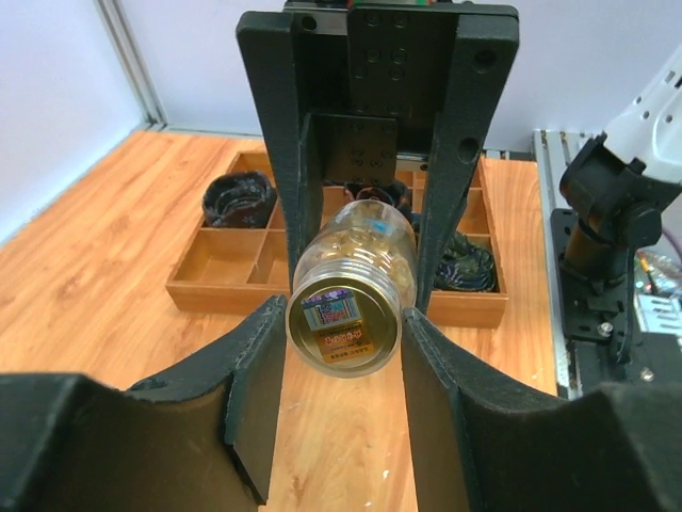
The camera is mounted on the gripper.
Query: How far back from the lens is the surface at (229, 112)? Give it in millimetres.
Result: 813 millimetres
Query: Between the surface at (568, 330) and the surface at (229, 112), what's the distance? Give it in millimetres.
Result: 703 millimetres
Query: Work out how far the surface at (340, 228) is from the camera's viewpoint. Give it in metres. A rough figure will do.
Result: 0.17 metres
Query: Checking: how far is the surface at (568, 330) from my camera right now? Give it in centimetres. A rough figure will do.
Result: 41 centimetres
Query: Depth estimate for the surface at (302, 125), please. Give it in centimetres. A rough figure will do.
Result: 17 centimetres
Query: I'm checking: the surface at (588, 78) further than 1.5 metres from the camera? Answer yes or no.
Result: No
